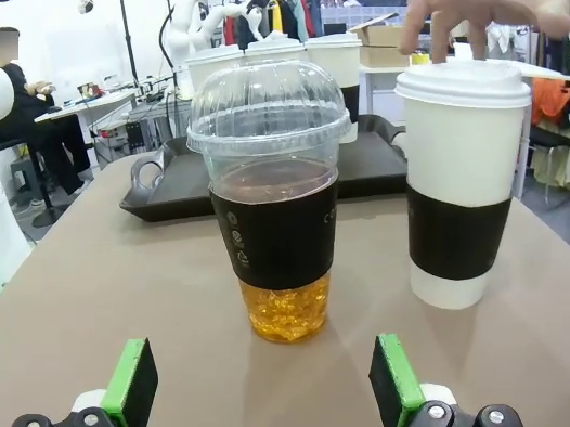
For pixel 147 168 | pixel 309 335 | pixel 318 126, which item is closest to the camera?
pixel 318 126

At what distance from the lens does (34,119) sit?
2120 millimetres

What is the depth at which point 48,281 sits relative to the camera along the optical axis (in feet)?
1.161

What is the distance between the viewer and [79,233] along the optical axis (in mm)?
447

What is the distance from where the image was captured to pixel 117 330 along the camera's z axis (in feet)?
0.933

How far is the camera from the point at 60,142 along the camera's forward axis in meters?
2.262

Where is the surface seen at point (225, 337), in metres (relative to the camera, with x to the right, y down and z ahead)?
(-0.042, 0.089, 0.271)

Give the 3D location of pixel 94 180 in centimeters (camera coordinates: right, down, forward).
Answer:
(-32.8, -6.0, 62.3)

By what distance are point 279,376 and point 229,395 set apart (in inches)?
1.33

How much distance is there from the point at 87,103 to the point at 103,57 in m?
0.395

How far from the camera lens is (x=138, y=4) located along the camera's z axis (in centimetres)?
219.4

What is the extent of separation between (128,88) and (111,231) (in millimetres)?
2151

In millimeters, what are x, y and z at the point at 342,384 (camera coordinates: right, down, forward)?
(36, 104, 224)

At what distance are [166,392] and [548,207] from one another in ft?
8.632

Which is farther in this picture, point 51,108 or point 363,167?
point 51,108

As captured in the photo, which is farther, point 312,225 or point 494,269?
point 494,269

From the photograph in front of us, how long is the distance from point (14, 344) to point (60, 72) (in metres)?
2.264

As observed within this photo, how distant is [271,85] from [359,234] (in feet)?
0.731

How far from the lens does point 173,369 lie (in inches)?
9.62

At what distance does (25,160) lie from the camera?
2785 millimetres

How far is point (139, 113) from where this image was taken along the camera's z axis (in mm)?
2123

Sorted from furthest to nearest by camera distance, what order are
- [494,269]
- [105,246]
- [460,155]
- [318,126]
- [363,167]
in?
1. [363,167]
2. [105,246]
3. [494,269]
4. [460,155]
5. [318,126]

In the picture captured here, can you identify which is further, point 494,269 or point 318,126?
point 494,269
